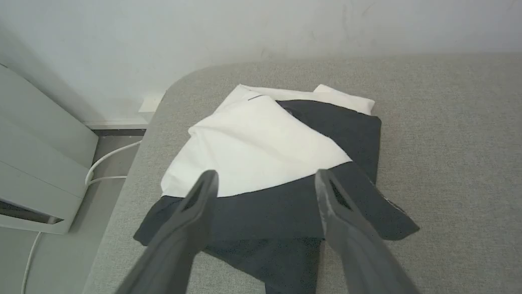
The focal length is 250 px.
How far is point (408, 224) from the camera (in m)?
0.165
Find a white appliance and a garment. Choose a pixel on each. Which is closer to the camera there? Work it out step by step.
White appliance: pixel (5, 167), depth ≈ 52.6 cm
Garment: pixel (267, 167), depth ≈ 20.9 cm
Compare the depths: 20.9 < 52.6
Closer to the camera: garment
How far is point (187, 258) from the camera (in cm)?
7.3
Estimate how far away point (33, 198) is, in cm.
59.6
